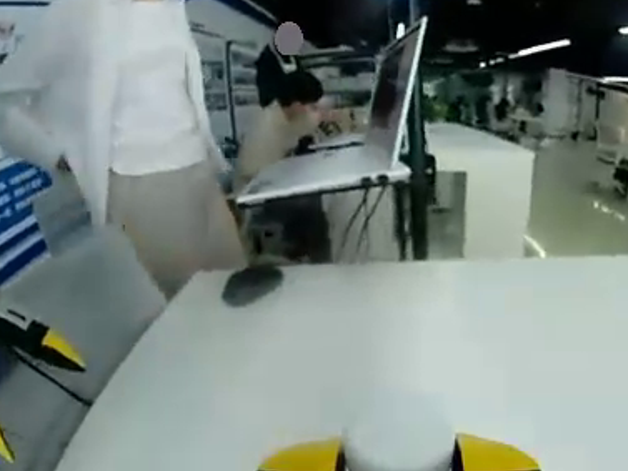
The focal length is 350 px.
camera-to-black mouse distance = 53 centimetres.
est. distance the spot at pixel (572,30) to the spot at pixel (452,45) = 186 centimetres.
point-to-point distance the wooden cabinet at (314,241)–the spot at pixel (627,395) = No wooden cabinet visible.
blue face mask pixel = No blue face mask in this image.
